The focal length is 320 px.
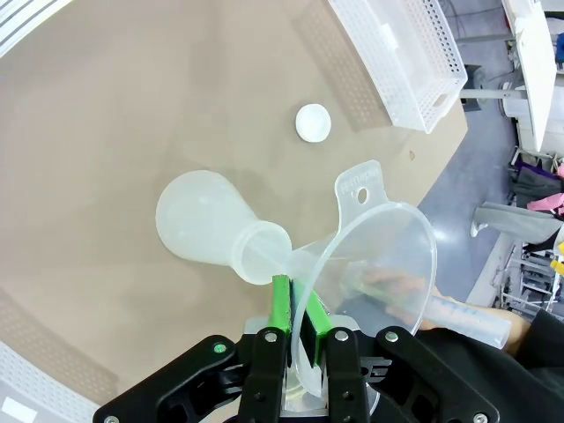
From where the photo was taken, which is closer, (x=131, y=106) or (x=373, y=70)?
(x=131, y=106)

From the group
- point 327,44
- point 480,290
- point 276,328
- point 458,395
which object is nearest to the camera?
point 458,395

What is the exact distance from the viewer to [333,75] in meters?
0.440

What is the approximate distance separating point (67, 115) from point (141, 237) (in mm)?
159

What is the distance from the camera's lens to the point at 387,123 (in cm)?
51.9

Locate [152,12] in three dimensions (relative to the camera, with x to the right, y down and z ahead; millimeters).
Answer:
(-149, -230, 288)

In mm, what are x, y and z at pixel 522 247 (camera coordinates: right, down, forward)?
(3635, 479, 3906)

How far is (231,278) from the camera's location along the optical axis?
16.15 inches

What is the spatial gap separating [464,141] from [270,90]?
8.204 ft

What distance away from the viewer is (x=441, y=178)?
2.179 metres

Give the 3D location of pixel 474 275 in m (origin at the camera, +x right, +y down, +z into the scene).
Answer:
(2.010, 0.629, 2.917)

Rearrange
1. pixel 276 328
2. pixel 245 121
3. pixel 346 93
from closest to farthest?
pixel 276 328, pixel 245 121, pixel 346 93

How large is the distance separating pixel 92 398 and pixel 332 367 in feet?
1.349

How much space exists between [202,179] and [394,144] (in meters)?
0.361

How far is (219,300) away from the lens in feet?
1.331

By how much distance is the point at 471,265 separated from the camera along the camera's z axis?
281.4 centimetres

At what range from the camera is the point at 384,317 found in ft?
0.556

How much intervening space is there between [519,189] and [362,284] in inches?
146.60

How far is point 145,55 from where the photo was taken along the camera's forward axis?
298mm

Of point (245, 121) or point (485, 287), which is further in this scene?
point (485, 287)

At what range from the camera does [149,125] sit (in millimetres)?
318

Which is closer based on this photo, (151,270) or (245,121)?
(151,270)

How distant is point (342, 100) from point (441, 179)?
6.741ft
